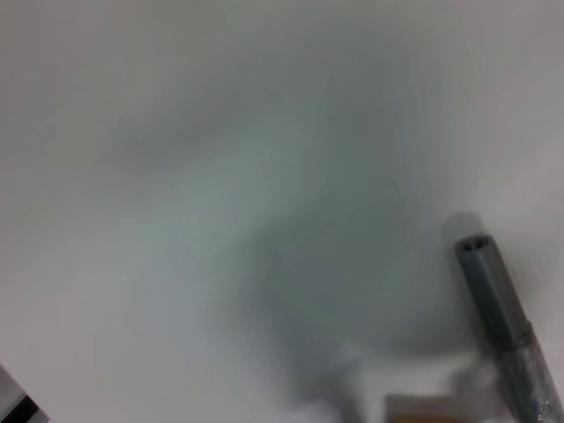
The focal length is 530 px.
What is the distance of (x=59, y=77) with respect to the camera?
0.162m

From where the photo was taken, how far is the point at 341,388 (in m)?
0.180

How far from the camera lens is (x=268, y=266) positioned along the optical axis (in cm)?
17.1

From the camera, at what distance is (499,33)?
147mm

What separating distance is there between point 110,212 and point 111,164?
16mm

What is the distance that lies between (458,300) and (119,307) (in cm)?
11.1

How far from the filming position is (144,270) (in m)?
0.176

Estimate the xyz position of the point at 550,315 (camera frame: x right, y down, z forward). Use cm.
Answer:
(8.1, 3.2, 16.6)

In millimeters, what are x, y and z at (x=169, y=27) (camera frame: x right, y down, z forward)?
(-34, -53, 155)

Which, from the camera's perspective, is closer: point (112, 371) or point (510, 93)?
point (510, 93)

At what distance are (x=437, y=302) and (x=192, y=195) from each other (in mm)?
84

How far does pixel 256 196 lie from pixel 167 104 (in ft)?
0.126

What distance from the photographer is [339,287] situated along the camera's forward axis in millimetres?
171

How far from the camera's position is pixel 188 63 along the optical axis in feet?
0.516

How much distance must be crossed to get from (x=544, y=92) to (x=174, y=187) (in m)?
0.111

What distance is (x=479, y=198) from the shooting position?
15.9cm

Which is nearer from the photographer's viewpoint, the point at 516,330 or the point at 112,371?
the point at 516,330

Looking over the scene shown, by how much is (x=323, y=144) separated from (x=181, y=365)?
0.295 feet

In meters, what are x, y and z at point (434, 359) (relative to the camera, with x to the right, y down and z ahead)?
(0.048, 0.048, 0.174)

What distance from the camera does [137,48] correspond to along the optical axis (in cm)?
15.8
